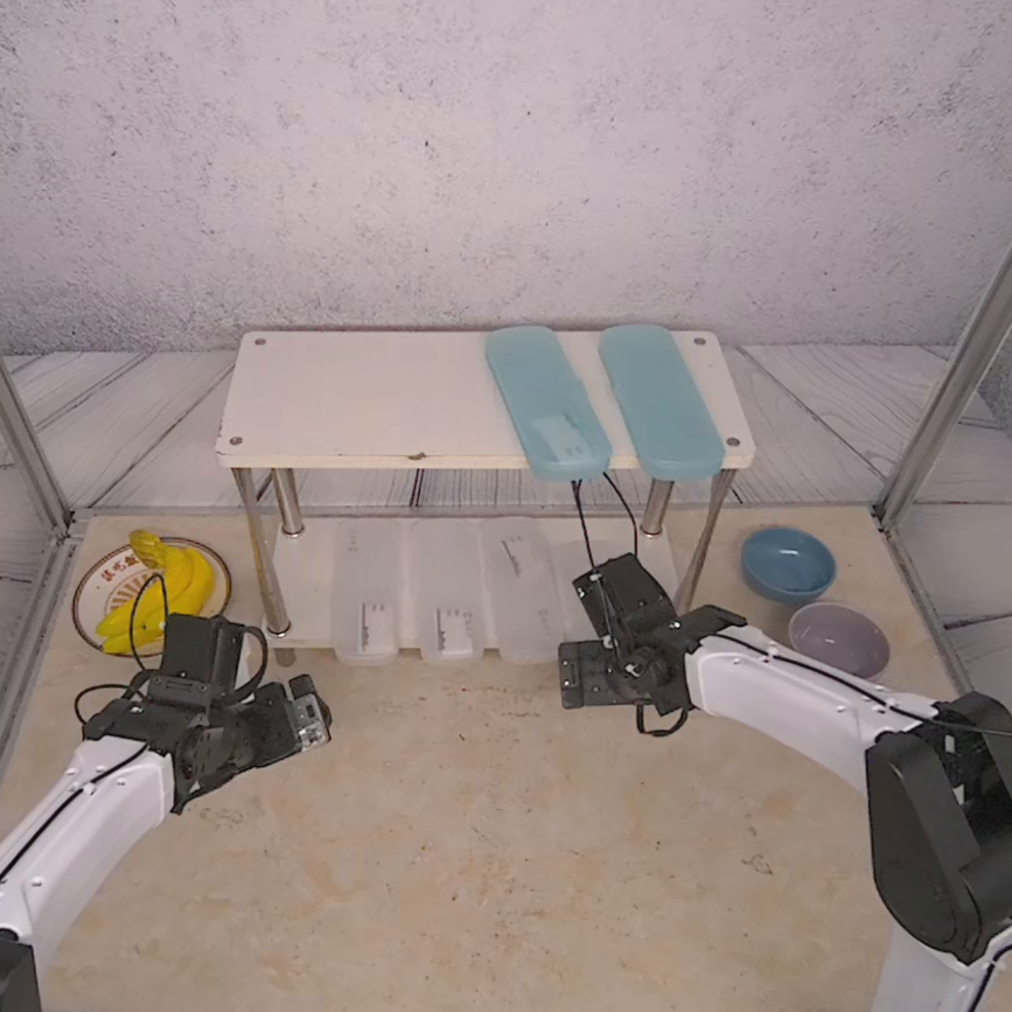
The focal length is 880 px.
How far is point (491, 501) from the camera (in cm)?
127.1
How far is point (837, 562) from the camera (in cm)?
114.1
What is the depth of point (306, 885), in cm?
89.9
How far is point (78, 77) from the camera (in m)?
0.849
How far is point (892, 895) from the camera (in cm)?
53.1
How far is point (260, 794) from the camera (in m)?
0.965
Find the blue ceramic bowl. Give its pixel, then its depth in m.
(786, 563), 1.148 m
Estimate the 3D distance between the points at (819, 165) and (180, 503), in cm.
90.5
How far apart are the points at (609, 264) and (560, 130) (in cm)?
16.2
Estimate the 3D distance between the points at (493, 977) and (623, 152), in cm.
83.2
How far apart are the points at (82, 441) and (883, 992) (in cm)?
107.7
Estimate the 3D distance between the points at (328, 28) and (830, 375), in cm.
71.3
